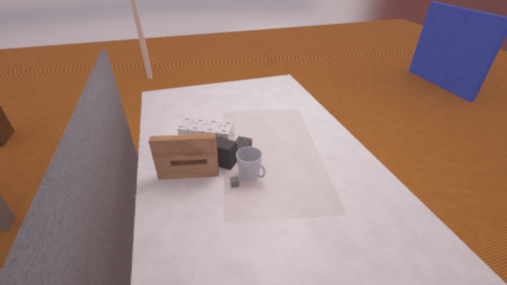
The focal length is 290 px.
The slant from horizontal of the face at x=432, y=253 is 0 deg.
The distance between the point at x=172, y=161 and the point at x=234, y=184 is 0.229 m.
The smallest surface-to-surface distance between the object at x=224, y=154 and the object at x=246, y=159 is 0.025 m.
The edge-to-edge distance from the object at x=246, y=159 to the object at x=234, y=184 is 0.018 m.
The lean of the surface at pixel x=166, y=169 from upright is 0 deg.
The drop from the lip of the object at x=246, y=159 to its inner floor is 0.079 m.
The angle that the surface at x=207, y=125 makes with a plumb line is 90 deg.
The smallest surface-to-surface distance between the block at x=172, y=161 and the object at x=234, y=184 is 0.054 m.
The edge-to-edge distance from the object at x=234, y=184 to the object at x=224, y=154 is 0.063 m.
